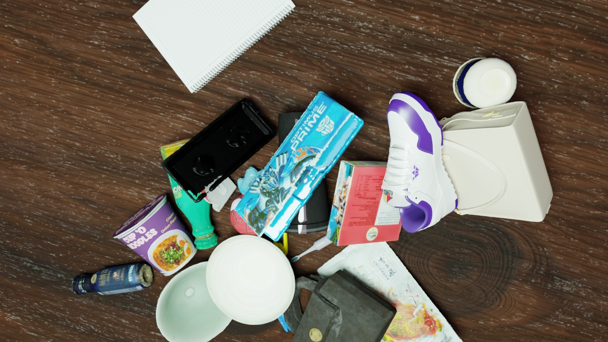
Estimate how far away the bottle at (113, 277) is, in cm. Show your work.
Edge pixels: (72, 285), (153, 275)
Actual span parallel to the image plane: about 16.8 cm
Span in the image = sqrt((153 - 72)^2 + (285 - 275)^2) = 82 px
Focal length: about 440 px
Depth = focal length * actual span / span in the image = 440 * 16.8 / 82 = 90.1 cm
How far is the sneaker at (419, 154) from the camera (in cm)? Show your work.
Edge pixels: (397, 92), (428, 227)
Actual span parallel to the image plane: about 22.3 cm
Span in the image = sqrt((428 - 397)^2 + (227 - 92)^2) = 139 px
Depth = focal length * actual span / span in the image = 440 * 22.3 / 139 = 70.6 cm
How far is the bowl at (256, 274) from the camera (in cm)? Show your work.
Edge pixels: (250, 235), (250, 324)
Actual span parallel to the image plane: about 17.5 cm
Span in the image = 324 - 235 = 89 px
Depth = focal length * actual span / span in the image = 440 * 17.5 / 89 = 86.5 cm
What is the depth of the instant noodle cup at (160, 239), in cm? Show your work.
Edge pixels: (137, 211), (182, 267)
Actual span parallel to the image plane: about 13.8 cm
Span in the image = sqrt((182 - 137)^2 + (267 - 211)^2) = 72 px
Depth = focal length * actual span / span in the image = 440 * 13.8 / 72 = 84.3 cm
